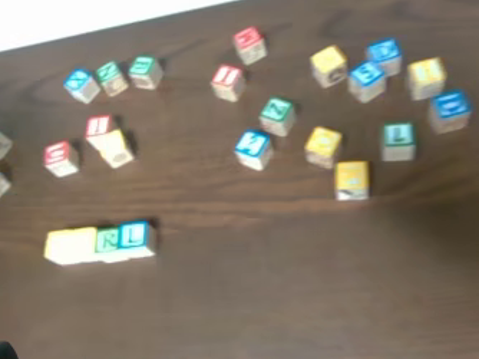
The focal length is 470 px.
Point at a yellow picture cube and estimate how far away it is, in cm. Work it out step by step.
Position in the image: (426, 78)
Endpoints: (422, 60), (431, 96)
Size in pixels = √((431 - 422)² + (96 - 60)²) = 37 px
True size ≈ 4.1 cm
Distance = focal length · true size / size in pixels = 470 · 4.1 / 37 = 52.1 cm
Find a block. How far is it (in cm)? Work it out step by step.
Position in the image: (327, 62)
Endpoints: (321, 50), (337, 82)
Size in pixels = √((337 - 321)² + (82 - 50)²) = 36 px
True size ≈ 4.2 cm
Distance = focal length · true size / size in pixels = 470 · 4.2 / 36 = 54.8 cm
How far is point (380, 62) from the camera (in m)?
0.532
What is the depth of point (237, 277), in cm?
49.4
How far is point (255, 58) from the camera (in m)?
0.609
